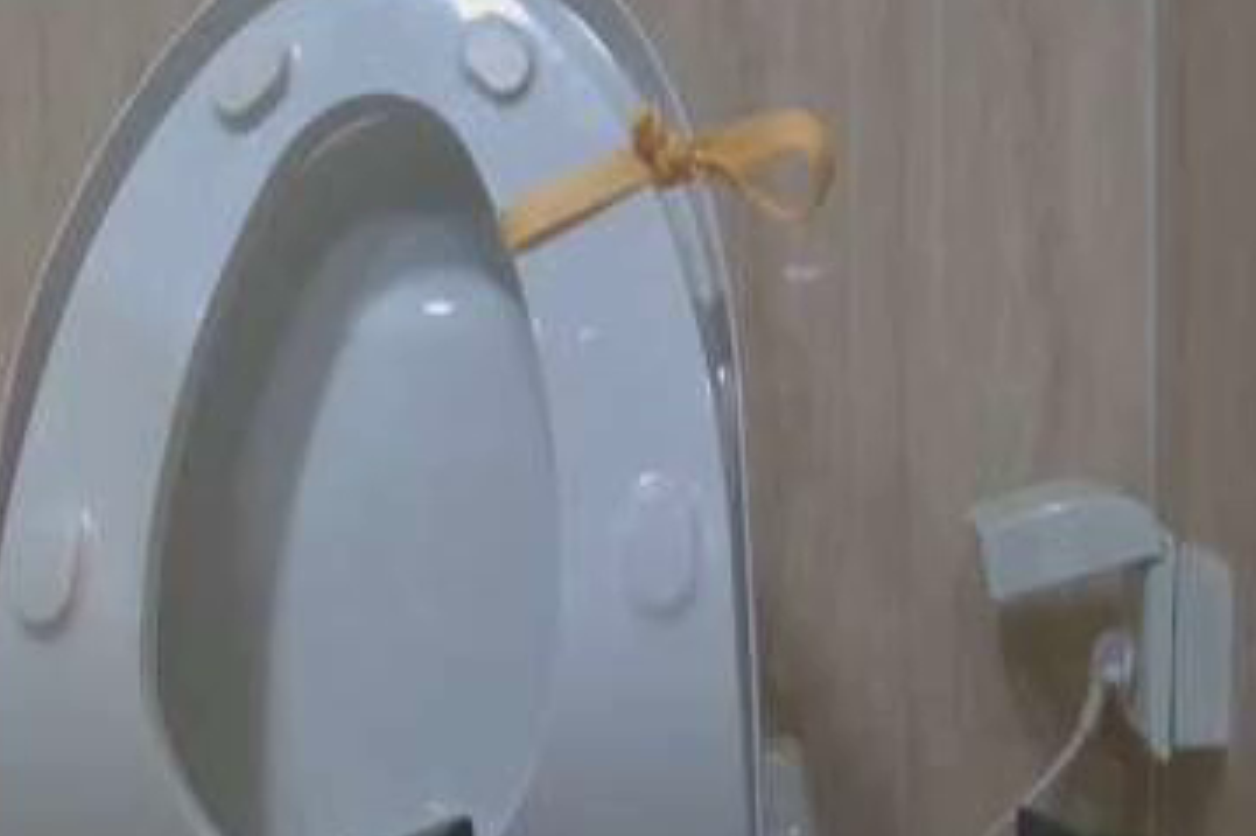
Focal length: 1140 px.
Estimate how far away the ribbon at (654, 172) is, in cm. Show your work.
True span ≈ 14.4 cm
Edges: (542, 184), (835, 154)
Apparent span = sqrt((835 - 542)^2 + (184 - 154)^2) = 295 px
Distance = focal length * true span / apparent span = 1140 * 14.4 / 295 = 55.6 cm
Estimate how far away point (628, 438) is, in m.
0.523
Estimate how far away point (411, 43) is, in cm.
57.5
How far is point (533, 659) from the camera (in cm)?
59.2
